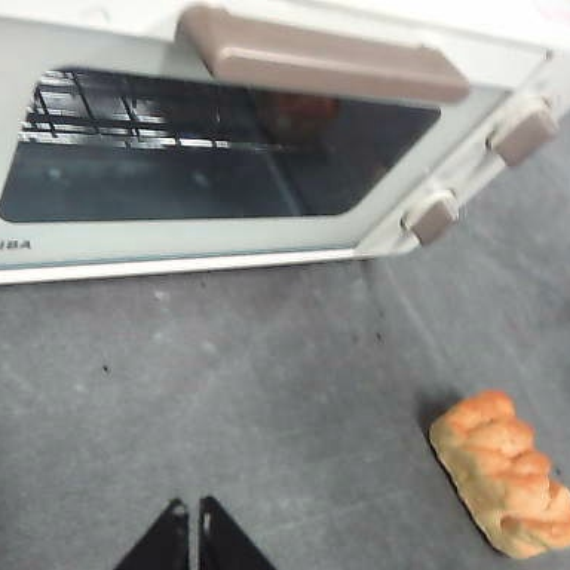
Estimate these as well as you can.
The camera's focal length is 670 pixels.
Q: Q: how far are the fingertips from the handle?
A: roughly 178mm
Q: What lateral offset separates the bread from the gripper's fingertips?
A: 190mm right
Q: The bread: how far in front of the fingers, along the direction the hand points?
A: roughly 246mm
